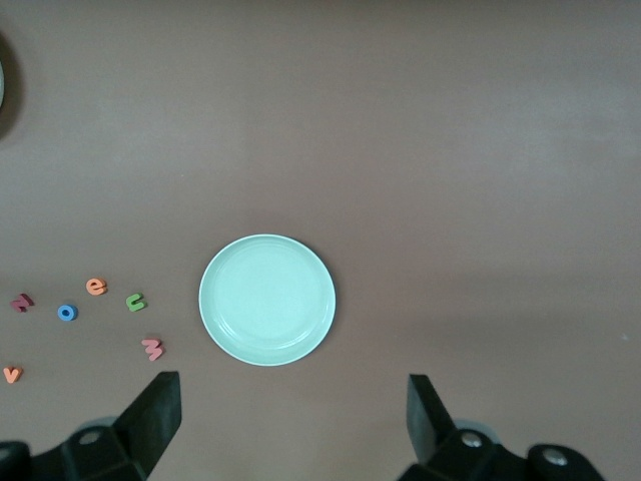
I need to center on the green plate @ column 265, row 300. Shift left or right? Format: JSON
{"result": "left"}
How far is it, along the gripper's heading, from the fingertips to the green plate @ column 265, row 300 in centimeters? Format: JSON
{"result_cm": 41.5}
